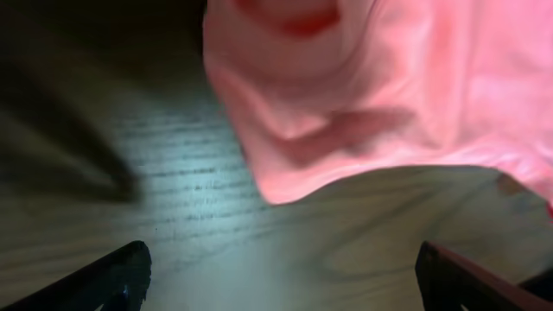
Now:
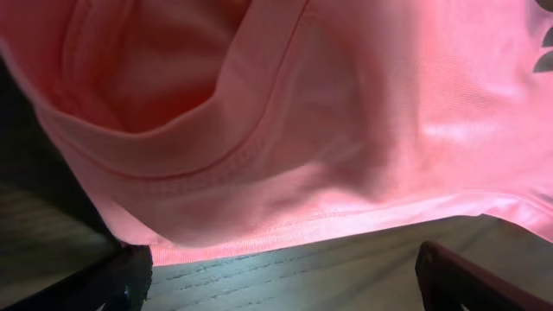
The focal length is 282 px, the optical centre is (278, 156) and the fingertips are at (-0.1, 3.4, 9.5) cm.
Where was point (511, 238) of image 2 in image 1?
[502, 196]
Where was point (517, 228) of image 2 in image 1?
[510, 186]
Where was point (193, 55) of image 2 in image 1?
out of view
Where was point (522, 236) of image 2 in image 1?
[511, 195]
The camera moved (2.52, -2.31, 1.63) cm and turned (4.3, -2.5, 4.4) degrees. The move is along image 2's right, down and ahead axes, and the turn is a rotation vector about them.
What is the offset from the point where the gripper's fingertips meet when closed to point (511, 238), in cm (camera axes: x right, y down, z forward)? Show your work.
Match in image 1: (502, 196)
Lens distortion: small
Corrected for the turn = (502, 196) rotated by (-4.3, 2.5, -4.4) degrees = (529, 201)
Parallax in y = 201 - 238 = -37 px
Pixels from centre = 201 - 156 = 45 px
Depth = (focal length × move down - pixels from centre × move ahead) / parallax = (282 × (-2.31) - 45 × 1.63) / (-37) = (-651.42 - 73.35) / (-37) = -724.77 / (-37) = 19.6 cm
Right of the camera ≈ 16.5 cm
Down from the camera ≈ 5.8 cm
From the fingertips = (right, down, depth) - fingertips = (16.5, 5.8, 19.6) - (-0.1, 3.4, 9.5) = (16.6, 2.4, 10.1) cm
Between the fingers? no
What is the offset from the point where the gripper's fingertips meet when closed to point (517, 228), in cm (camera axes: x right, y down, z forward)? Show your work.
Match in image 1: (510, 186)
Lens distortion: small
Corrected for the turn = (510, 186) rotated by (-4.3, 2.5, -4.4) degrees = (536, 190)
Parallax in y = 190 - 228 = -38 px
Pixels from centre = 190 - 156 = 34 px
Depth = (focal length × move down - pixels from centre × move ahead) / parallax = (282 × (-2.31) - 34 × 1.63) / (-38) = (-651.42 - 55.42) / (-38) = -706.84 / (-38) = 18.6 cm
Right of the camera ≈ 16.0 cm
Down from the camera ≈ 4.8 cm
From the fingertips = (right, down, depth) - fingertips = (16.0, 4.8, 18.6) - (-0.1, 3.4, 9.5) = (16.1, 1.4, 9.1) cm
Between the fingers? no
